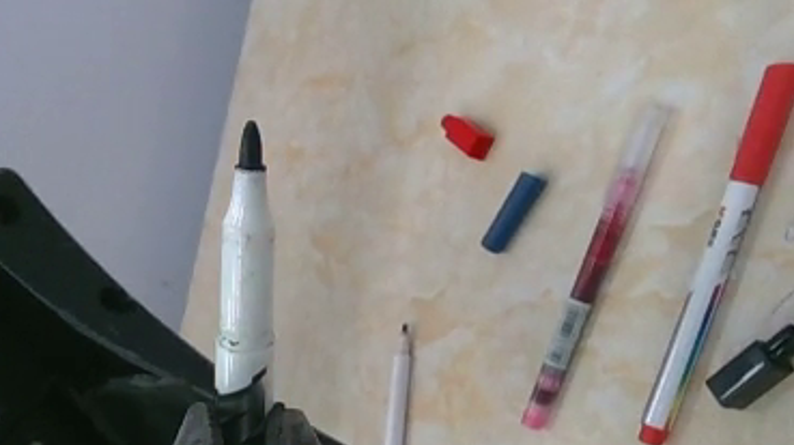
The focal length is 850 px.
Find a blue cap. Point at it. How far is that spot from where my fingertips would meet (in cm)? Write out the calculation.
Where the fingertips would meet: pixel (260, 426), depth ~ 14.9 cm
Blue cap: pixel (523, 196), depth ~ 38.5 cm
Forward = object depth - fingertip depth = 38.5 - 14.9 = 23.6 cm
Right of the fingertips ~ 11.4 cm
Down from the fingertips ~ -7.3 cm
Straight-line distance = sqrt(forward**2 + right**2 + down**2) = sqrt(23.6**2 + 11.4**2 + (-7.3)**2) = 27.2 cm
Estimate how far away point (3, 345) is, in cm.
19.6
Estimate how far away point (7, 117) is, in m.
0.705
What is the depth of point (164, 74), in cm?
75.4
